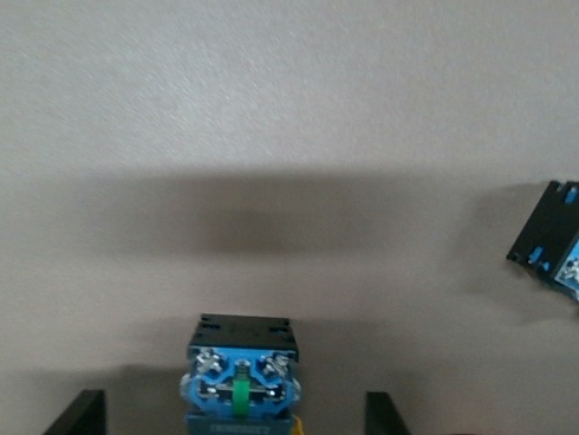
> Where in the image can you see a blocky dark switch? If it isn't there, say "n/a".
239,396
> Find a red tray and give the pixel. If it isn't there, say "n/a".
n/a
